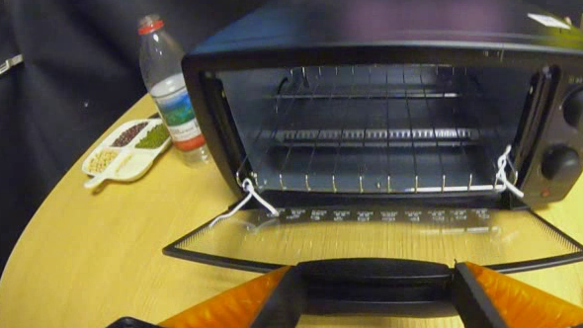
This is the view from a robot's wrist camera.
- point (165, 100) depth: 35.8 centimetres
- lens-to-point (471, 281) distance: 11.1 centimetres
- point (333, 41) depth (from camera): 17.9 centimetres
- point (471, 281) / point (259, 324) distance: 8.8 centimetres
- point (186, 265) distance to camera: 29.9 centimetres
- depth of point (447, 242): 26.4 centimetres
